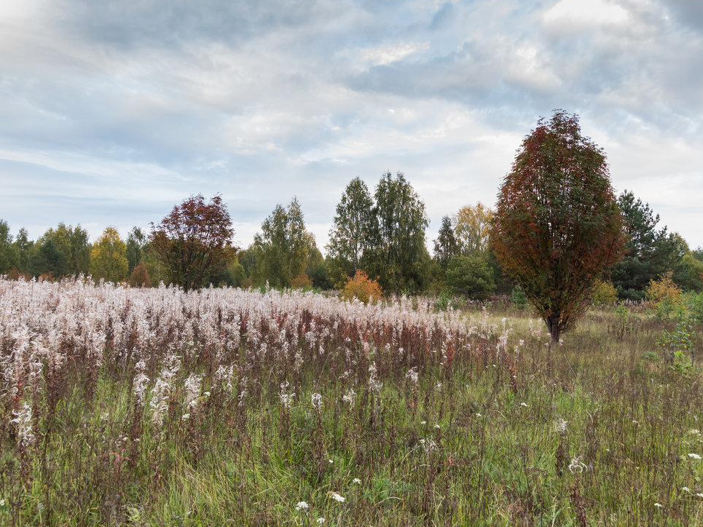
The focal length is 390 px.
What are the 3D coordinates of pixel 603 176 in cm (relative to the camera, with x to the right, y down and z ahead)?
(659, -227, 973)

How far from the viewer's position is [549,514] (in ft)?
8.79

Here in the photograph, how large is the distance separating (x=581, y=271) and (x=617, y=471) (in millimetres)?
7685

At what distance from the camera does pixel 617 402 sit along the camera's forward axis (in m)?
5.09

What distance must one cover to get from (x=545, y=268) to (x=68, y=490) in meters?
10.0

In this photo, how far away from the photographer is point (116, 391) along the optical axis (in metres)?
4.82

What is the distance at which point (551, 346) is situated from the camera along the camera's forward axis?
377 inches

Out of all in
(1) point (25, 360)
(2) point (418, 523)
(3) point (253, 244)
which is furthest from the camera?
(3) point (253, 244)

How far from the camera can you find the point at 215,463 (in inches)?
127

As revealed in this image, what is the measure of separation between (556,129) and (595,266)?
12.5ft

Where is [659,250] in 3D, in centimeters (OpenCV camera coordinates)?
(2192, -90, 2620)

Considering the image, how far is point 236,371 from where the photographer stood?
5645 mm

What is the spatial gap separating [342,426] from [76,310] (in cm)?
712

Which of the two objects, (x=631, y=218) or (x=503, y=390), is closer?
(x=503, y=390)

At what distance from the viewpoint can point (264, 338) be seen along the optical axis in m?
7.47

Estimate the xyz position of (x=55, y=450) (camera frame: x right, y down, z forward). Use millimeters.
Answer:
(-2473, 1576, 3478)

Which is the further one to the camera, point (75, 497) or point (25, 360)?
point (25, 360)

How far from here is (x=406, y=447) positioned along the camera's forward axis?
3.62 metres

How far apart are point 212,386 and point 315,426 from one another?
4.01 feet

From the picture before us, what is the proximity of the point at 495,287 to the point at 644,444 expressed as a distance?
22768 mm

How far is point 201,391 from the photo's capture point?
4.90m

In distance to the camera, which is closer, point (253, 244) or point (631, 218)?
point (631, 218)

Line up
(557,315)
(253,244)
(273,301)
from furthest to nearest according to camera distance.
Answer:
(253,244)
(273,301)
(557,315)
